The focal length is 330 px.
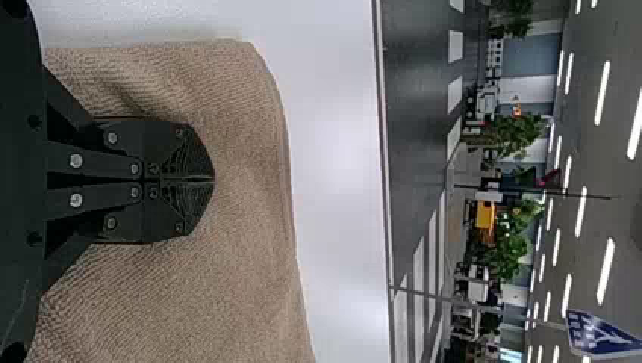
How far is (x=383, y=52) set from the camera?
3004 millimetres

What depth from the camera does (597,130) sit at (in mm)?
6754

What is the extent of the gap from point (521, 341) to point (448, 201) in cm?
734.4

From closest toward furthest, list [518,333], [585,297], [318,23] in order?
[318,23] → [585,297] → [518,333]

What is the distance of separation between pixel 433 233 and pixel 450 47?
3373 mm

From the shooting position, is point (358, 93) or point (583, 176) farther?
point (583, 176)

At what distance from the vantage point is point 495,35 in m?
12.069

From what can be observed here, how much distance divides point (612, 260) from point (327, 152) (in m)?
7.071

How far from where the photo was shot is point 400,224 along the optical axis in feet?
12.590

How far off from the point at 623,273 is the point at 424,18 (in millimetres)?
4840

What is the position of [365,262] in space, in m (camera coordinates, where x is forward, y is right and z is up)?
(0.477, 0.065, -0.120)

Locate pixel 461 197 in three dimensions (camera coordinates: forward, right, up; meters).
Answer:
(7.987, 3.414, -0.423)

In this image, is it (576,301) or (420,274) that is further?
(576,301)

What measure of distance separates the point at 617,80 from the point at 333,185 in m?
7.966

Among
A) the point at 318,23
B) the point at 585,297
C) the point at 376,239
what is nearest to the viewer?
the point at 318,23

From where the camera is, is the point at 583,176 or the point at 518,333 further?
the point at 518,333

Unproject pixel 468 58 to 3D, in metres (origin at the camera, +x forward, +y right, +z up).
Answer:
(8.119, 3.673, 3.043)

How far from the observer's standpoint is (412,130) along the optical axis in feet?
13.391

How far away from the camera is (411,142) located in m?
4.023

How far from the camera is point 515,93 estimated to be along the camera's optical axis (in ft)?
39.988

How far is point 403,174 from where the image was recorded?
3.844 m

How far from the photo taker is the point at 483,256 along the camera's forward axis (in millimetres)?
9592

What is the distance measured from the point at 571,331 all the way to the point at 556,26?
12585 mm
